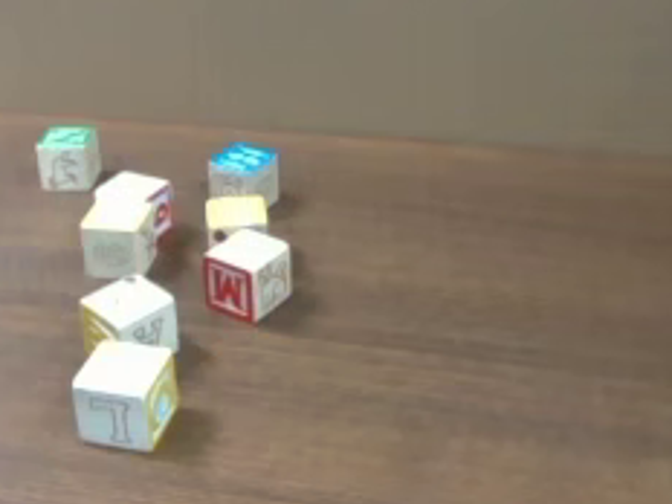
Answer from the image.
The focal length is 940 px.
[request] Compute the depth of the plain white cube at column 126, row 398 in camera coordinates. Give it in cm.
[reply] It's roughly 36 cm from the lens.
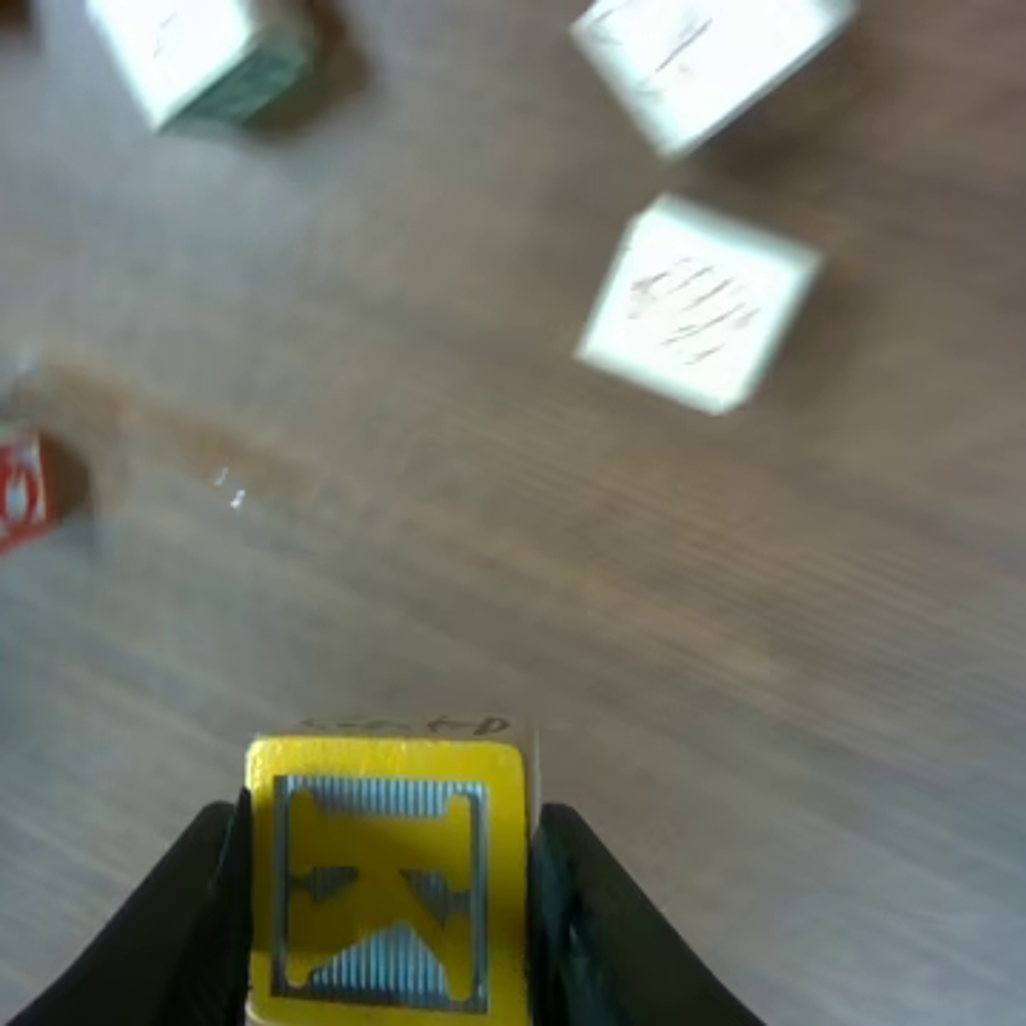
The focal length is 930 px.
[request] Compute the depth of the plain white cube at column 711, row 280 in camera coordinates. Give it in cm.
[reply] It's roughly 17 cm from the lens.
